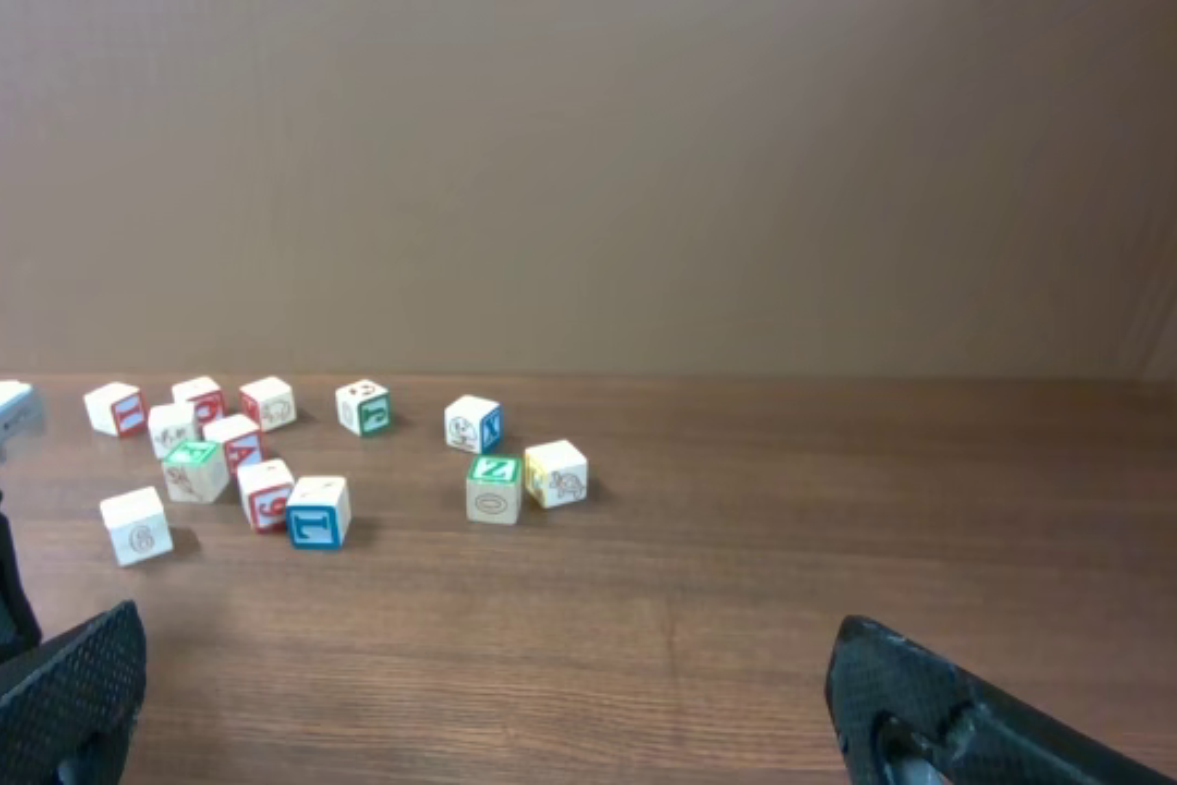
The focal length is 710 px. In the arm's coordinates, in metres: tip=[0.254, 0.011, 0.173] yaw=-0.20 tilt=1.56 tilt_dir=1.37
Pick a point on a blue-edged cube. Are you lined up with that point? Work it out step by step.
Blue-edged cube: at (317, 504)
Spot straight below the gripper: below the image
Error right in the image ≈ -0.104 m
Error up in the image ≈ 0.270 m
Image right, in the arm's axes = (cos(yaw), sin(yaw)) = (cos(-0.20), sin(-0.20)) = (0.980, -0.199)
Image up, in the arm's axes = (-sin(yaw), cos(yaw)) = (0.199, 0.980)
Move = error right × image right + error up × image up = -0.104 × (0.980, -0.199) + 0.270 × (0.199, 0.980) = (-0.048, 0.285) m
New position = tip + move = (0.254, 0.011) + (-0.048, 0.285) = (0.206, 0.296) m
Length of the move = √((-0.048)² + 0.285²) = 0.289 m
Lined up (within 0.02 m)? 0.289 ≥ 0.02, so no
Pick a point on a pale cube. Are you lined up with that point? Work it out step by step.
Pale cube: at (134, 513)
Spot straight below the gripper: below the image
Error right in the image ≈ -0.207 m
Error up in the image ≈ 0.260 m
Image right, in the arm's axes = (cos(yaw), sin(yaw)) = (cos(-0.20), sin(-0.20)) = (0.980, -0.199)
Image up, in the arm's axes = (-sin(yaw), cos(yaw)) = (0.199, 0.980)
Move = error right × image right + error up × image up = -0.207 × (0.980, -0.199) + 0.260 × (0.199, 0.980) = (-0.151, 0.296) m
New position = tip + move = (0.254, 0.011) + (-0.151, 0.296) = (0.103, 0.307) m
Length of the move = √((-0.151)² + 0.296²) = 0.332 m
Lined up (within 0.02 m)? 0.332 ≥ 0.02, so no
